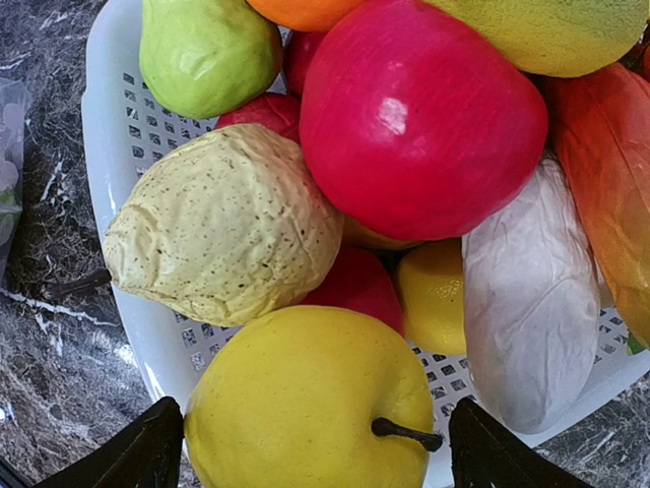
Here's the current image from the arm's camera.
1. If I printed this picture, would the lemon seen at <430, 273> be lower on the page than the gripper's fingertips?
no
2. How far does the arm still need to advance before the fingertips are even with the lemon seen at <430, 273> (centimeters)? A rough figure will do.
about 7 cm
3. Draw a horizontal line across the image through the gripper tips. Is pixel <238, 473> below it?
yes
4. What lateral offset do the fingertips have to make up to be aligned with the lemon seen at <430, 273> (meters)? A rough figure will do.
right: 0.05 m
